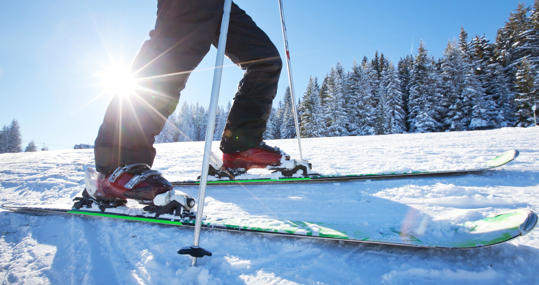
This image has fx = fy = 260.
The physical length of the red ski boot located at (x=131, y=189) comes to roughly 357 mm.
To fit around the red ski boot located at (x=131, y=189), the fingers should spread 135 mm.
Physically, the green and white ski located at (x=357, y=233) is about 1298 mm in length.
A straight line from the ski located at (x=362, y=177) to the red ski boot located at (x=131, y=189) would be 874 mm long.
Measured from the camera, the red ski boot located at (x=131, y=189) is 846 mm away.
Given the ski located at (x=362, y=177) and the green and white ski located at (x=357, y=233), the farther one from the lens is the ski.
